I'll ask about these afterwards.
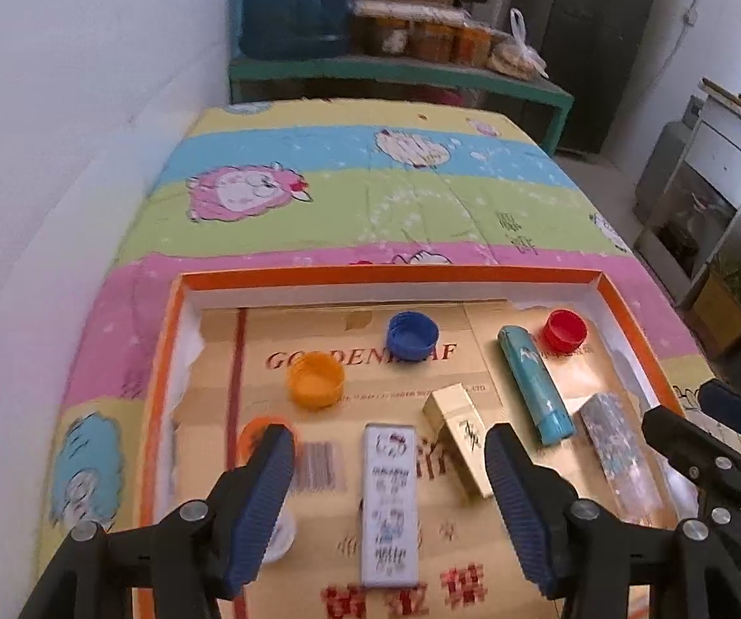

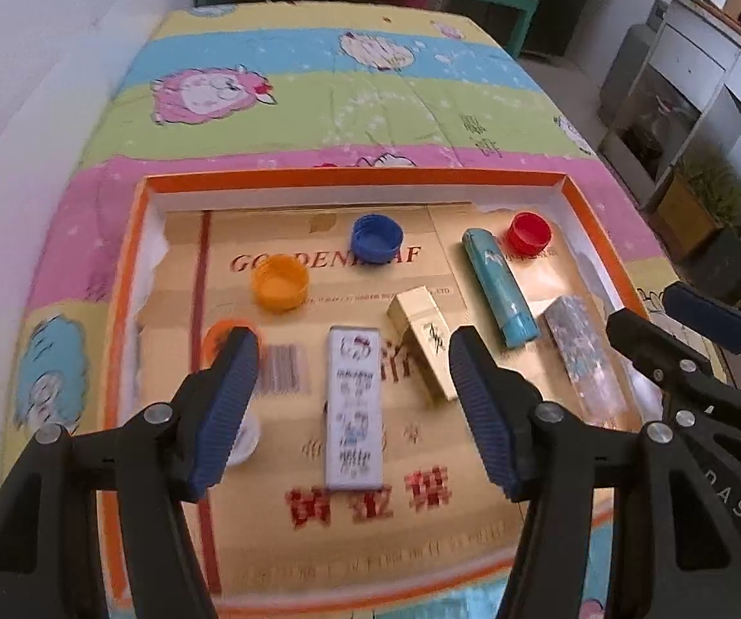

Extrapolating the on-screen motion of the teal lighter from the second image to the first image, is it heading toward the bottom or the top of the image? The bottom.
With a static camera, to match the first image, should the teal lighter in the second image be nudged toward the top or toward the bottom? Toward the bottom.
